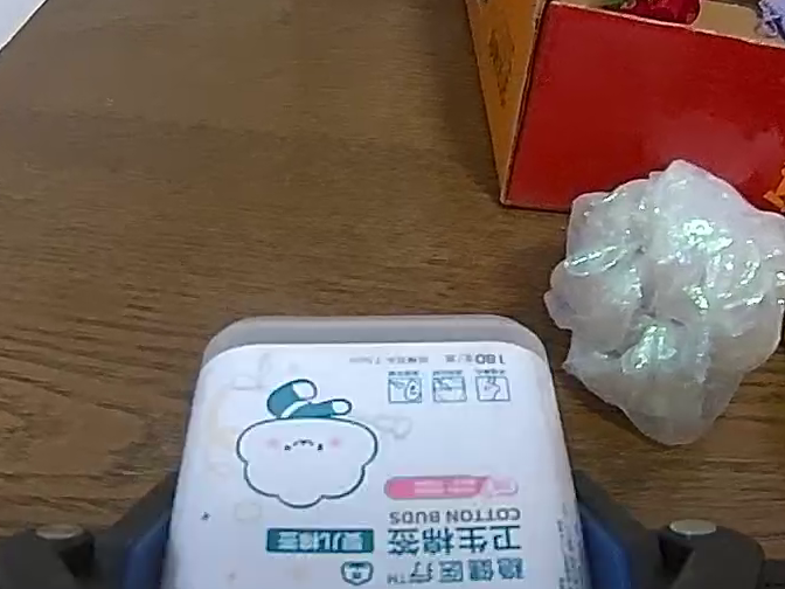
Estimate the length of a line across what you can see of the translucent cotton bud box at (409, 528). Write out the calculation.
True size ≈ 5.8 cm
Edges: (169, 527), (581, 530)
Size in pixels = √((581 − 169)² + (530 − 527)²) = 412 px
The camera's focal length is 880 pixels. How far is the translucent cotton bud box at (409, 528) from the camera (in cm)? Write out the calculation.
Distance = focal length × true size ÷ size in pixels = 880 × 5.8 ÷ 412 = 12.4 cm
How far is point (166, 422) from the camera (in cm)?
20.1
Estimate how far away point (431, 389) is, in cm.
13.5
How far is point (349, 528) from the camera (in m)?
0.12
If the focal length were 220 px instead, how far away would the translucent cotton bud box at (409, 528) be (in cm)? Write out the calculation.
Distance = focal length × true size ÷ size in pixels = 220 × 5.8 ÷ 412 = 3.1 cm
